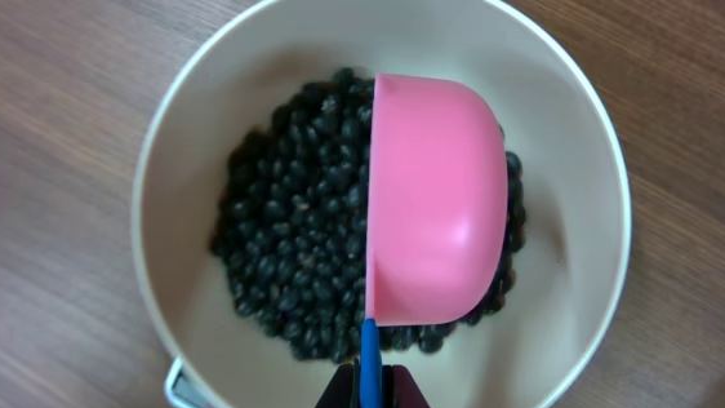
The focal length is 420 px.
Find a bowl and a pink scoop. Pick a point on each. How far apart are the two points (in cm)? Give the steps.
Bowl: at (506, 366), depth ≈ 16.5 cm
Pink scoop: at (437, 187), depth ≈ 10.6 cm
Gap in the image plane ≈ 7.4 cm
Depth gap = 16.5 − 10.6 = 5.9 cm
Total distance = √(gap in the image plane² + depth gap²) = √(7.4² + 5.9²) = 9.5 cm
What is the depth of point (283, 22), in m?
0.151
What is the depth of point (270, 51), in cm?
16.1
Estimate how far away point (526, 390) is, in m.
0.146
